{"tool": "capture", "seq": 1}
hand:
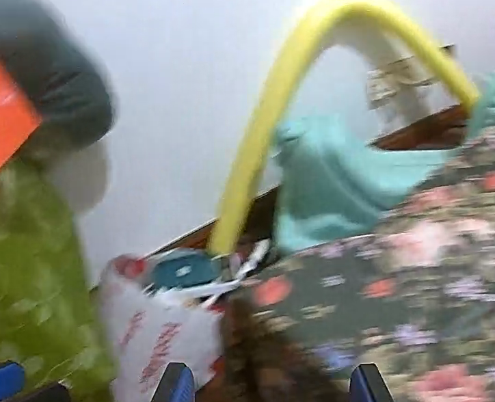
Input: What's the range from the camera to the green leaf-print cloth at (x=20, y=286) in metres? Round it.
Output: 0.39m.
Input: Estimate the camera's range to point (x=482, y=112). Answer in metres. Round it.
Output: 0.70m.
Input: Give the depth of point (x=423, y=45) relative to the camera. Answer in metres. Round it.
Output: 0.91m.
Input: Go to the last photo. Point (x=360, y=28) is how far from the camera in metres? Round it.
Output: 0.91m.
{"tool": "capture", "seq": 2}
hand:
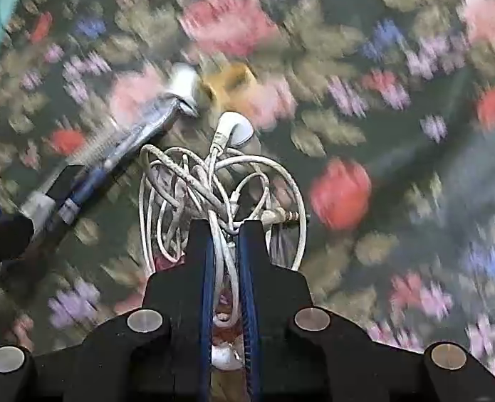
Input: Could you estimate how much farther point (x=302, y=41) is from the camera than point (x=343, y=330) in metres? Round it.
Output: 0.15m.
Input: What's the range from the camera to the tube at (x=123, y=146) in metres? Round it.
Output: 0.22m.
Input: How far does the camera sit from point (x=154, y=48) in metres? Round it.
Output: 0.24m.
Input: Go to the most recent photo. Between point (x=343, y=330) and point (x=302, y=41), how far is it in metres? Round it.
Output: 0.19m.
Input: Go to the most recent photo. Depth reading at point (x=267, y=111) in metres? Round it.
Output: 0.21m.
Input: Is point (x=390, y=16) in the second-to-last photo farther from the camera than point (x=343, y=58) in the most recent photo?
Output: Yep.
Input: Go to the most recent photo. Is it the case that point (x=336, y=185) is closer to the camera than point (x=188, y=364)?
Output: Nope.
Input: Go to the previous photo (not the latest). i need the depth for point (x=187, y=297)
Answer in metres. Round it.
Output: 0.83m.
